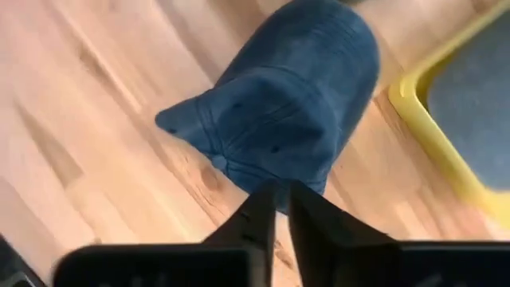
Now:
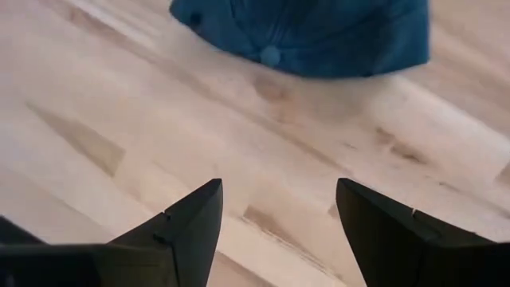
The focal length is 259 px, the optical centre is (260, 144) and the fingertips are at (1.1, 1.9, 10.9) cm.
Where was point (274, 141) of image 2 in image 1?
[199, 214]
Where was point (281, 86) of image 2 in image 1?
[219, 181]
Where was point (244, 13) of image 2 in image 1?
[211, 126]
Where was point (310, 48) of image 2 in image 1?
[246, 167]
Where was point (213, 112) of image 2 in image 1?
[164, 176]
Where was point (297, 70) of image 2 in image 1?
[233, 179]
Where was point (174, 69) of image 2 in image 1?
[148, 134]
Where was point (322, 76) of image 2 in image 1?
[246, 190]
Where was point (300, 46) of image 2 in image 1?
[241, 163]
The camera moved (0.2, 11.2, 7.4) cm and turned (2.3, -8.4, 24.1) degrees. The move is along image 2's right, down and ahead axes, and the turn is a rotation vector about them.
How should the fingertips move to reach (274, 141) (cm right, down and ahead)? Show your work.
Match in image 1: (199, 214)
Lens distortion: small
Without the rotation = (199, 214) rotated by (-2.3, 8.4, -24.1) degrees = (272, 235)
Shift in y = 235 - 141 = 94 px
Pixels from centre = 235 - 144 = 91 px
Depth = (focal length * move down - pixels from centre * move ahead) / shift = (259 * 11.2 - 91 * 7.4) / 94 = (2900.8 - 673.4) / 94 = 2227.4 / 94 = 23.7 cm
Right of the camera = (x - centre x) * depth / focal length = (274 - 260) * 23.7 / 259 = 1.3 cm
Down from the camera = (y - centre y) * depth / focal length = (141 - 144) * 23.7 / 259 = -0.3 cm
Offset = (right, down, depth) - fingertips = (1.3, -0.3, 23.7) - (1.1, 1.9, 10.9) = (0.2, -2.2, 12.8) cm
Would closing now pinch that exact spot? no
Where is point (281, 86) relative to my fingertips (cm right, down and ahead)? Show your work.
Match in image 1: (219, 181)
Lens distortion: small
Without the rotation = (219, 181) rotated by (-2.3, 8.4, -24.1) degrees = (277, 197)
Shift in y = 197 - 86 = 111 px
Pixels from centre = 197 - 144 = 53 px
Depth = (focal length * move down - pixels from centre * move ahead) / shift = (259 * 11.2 - 53 * 7.4) / 111 = (2900.8 - 392.2) / 111 = 2508.6 / 111 = 22.6 cm
Right of the camera = (x - centre x) * depth / focal length = (281 - 260) * 22.6 / 259 = 1.8 cm
Down from the camera = (y - centre y) * depth / focal length = (86 - 144) * 22.6 / 259 = -5.1 cm
Offset = (right, down, depth) - fingertips = (1.8, -5.1, 22.6) - (1.1, 1.9, 10.9) = (0.7, -7.0, 11.7) cm
Would closing now pinch that exact spot? no
